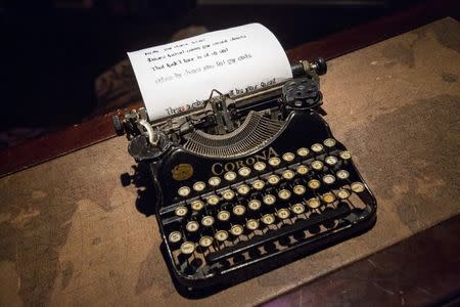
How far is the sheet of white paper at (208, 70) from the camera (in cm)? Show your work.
Opposite edges: (138, 88), (281, 45)
Real size ≈ 20.8 cm
Apparent size = √((281 − 138)² + (88 − 45)²) = 149 px
Focal length ≈ 400 px
Distance from the camera = focal length × real size / apparent size = 400 × 20.8 / 149 = 55.8 cm
